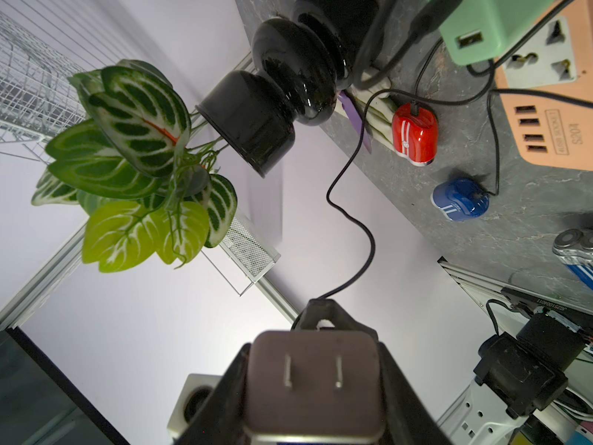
Find the depth of point column 142, row 258. Use centimeters. Number only. 15.0
Is point column 590, row 265 in front of point column 439, row 187, as seen from the camera? Yes or no? Yes.
distance from camera to point column 543, row 235 in centimeters? Number only. 26.3
Point column 154, row 197 and point column 590, row 265: distance in centimeters? Number only. 34.4
Quick sanity check: point column 138, row 284 more than 100 cm out from the camera? Yes or no? No.
Give an estimate of the distance between point column 138, row 284 and point column 543, row 235. Use centimeters. Number only. 84.8
depth check: point column 154, row 197 vs point column 317, row 168, which is farther point column 317, row 168
How far off is point column 317, row 168 from point column 439, row 187 in centimeters? Number only. 37.7
